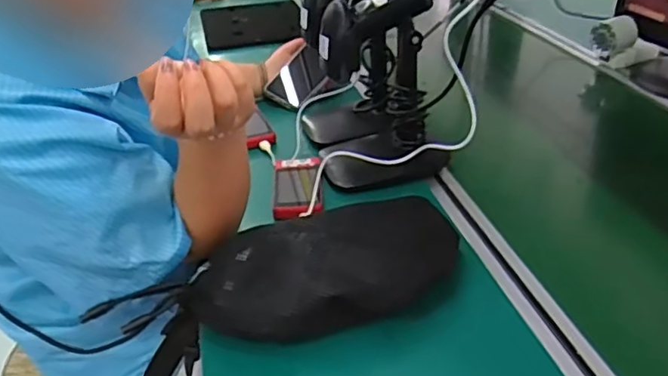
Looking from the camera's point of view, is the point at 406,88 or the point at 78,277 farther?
the point at 406,88

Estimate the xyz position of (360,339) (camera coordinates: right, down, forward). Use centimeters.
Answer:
(2.5, 13.8, 53.2)

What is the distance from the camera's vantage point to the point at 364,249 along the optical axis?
54.9cm

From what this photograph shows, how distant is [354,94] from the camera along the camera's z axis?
100.3cm

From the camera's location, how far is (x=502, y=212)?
1708 millimetres

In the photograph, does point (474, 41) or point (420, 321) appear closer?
point (420, 321)

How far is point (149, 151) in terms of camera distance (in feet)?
1.953

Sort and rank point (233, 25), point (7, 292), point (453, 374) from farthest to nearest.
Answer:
1. point (233, 25)
2. point (7, 292)
3. point (453, 374)

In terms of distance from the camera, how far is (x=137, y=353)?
0.729 meters

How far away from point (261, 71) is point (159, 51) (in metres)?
0.382

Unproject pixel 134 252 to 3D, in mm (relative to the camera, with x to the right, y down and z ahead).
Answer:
(-187, 61, 553)

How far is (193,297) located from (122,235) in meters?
0.088

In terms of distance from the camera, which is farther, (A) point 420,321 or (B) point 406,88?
(B) point 406,88

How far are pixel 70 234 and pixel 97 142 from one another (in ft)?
0.282

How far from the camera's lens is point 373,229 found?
561mm

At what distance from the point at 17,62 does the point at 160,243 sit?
24.0 centimetres

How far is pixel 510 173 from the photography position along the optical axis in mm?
1711

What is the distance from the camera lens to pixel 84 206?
0.518 m

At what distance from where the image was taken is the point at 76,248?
538 mm

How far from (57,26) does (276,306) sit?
367mm

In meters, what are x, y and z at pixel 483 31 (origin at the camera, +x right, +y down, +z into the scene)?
(0.415, -0.435, 1.650)

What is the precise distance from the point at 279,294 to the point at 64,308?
29.3cm

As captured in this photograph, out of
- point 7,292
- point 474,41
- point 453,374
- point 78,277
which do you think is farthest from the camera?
point 474,41
